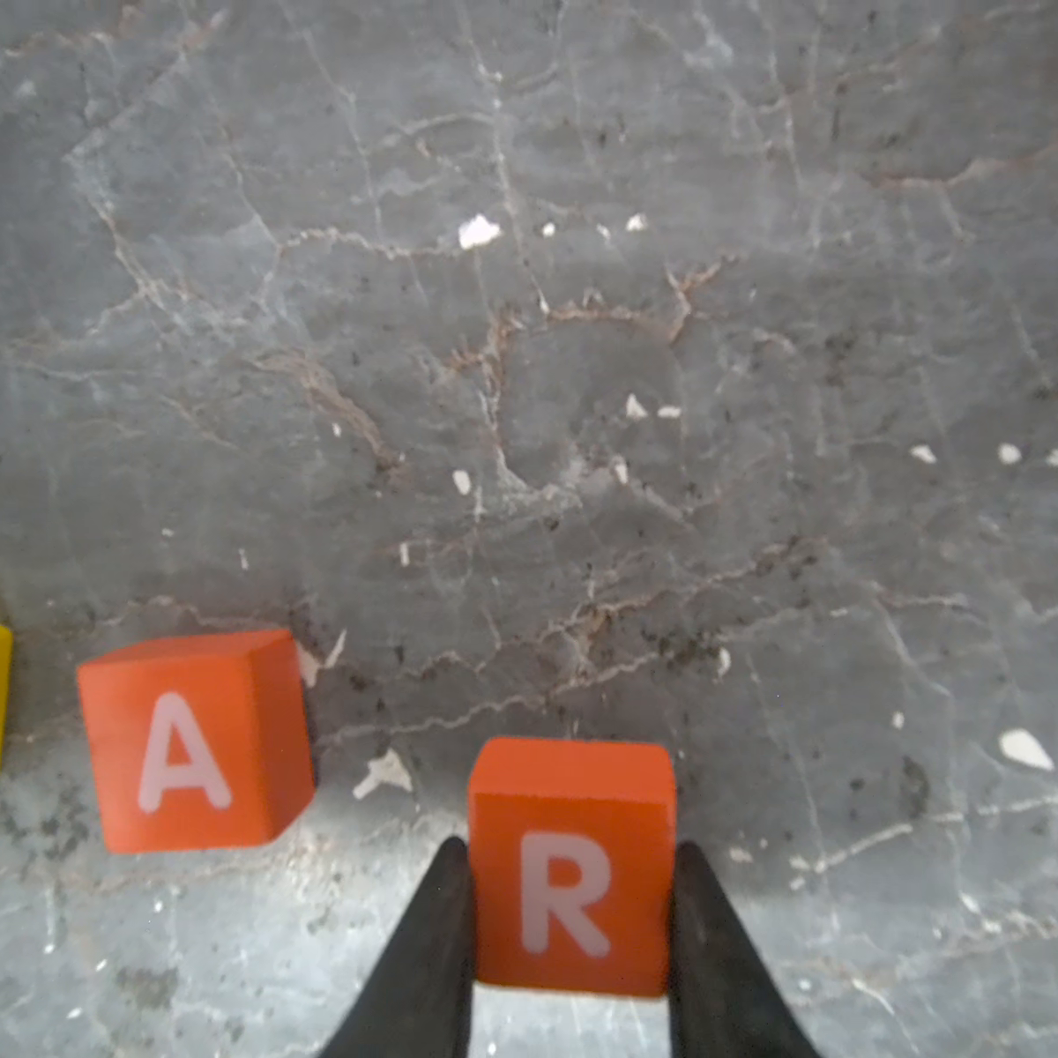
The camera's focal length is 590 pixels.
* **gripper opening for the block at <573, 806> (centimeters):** 3
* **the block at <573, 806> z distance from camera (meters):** 0.08
